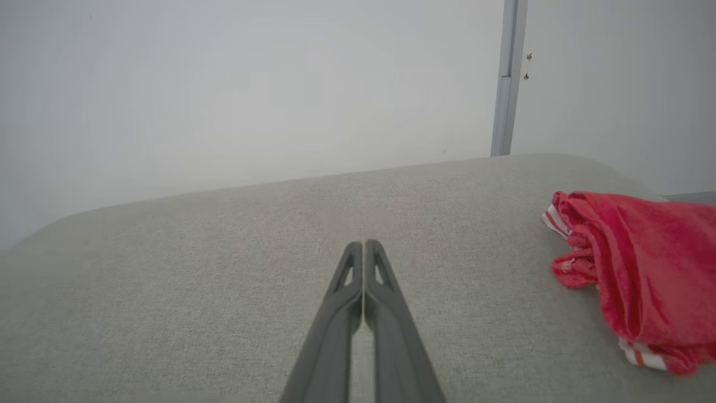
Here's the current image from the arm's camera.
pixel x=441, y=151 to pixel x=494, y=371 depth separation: 44.4 cm
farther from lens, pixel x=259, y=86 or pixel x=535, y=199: pixel x=259, y=86
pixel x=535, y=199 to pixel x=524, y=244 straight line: 8.8 cm
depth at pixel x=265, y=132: 60.7 cm
